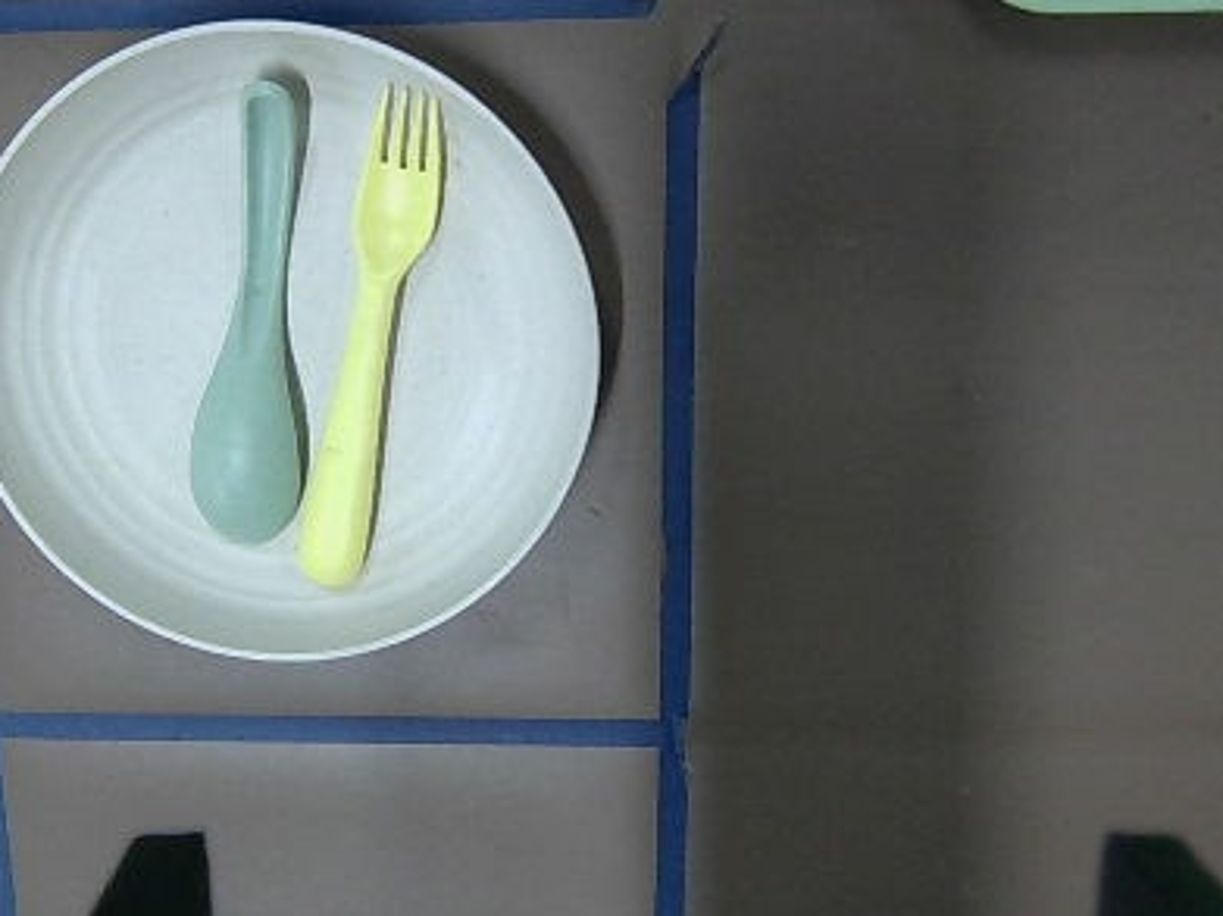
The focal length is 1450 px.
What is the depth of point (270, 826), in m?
0.51
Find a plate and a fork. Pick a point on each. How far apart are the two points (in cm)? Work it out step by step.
Plate: at (101, 251), depth: about 46.6 cm
Fork: at (408, 142), depth: about 44.5 cm
Offset in the image plane: about 10.5 cm
Depth offset = 46.6 - 44.5 = 2.1 cm
Distance = sqrt(offset in the image plane^2 + depth offset^2) = sqrt(10.5^2 + 2.1^2) = 10.7 cm
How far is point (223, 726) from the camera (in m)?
0.50
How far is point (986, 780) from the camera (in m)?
0.48
